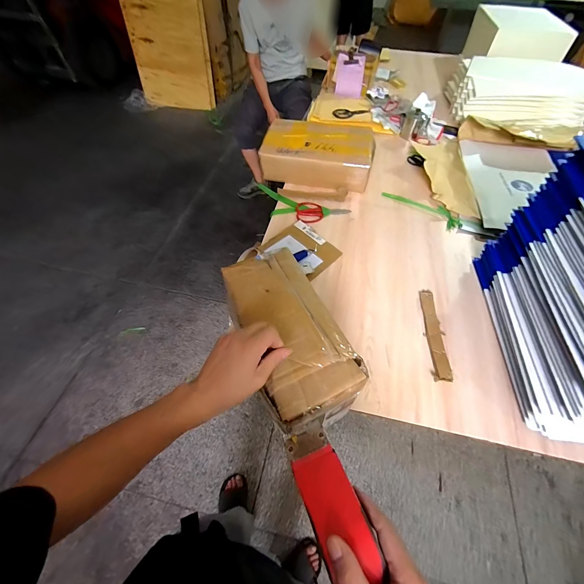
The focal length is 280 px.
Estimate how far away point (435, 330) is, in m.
0.709
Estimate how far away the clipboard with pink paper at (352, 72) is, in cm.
138.9
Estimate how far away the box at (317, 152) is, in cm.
104.3
